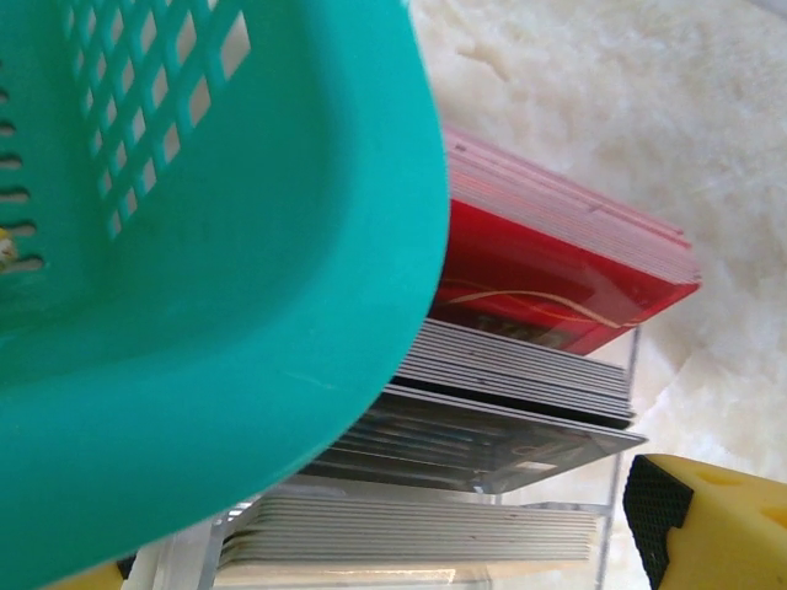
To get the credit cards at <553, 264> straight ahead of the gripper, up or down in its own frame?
up
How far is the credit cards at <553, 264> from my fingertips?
about 5.5 cm
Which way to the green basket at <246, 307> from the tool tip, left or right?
left
